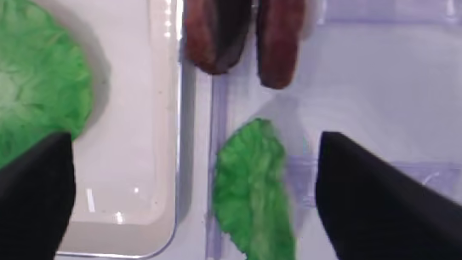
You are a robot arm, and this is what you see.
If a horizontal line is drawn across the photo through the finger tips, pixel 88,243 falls below it.
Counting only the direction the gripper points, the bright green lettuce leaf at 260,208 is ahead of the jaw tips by 79 mm.
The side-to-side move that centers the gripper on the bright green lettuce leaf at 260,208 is 36 mm to the right.
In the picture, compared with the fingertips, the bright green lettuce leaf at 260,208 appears lower.
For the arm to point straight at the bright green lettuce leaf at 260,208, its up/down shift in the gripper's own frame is 83 mm down.
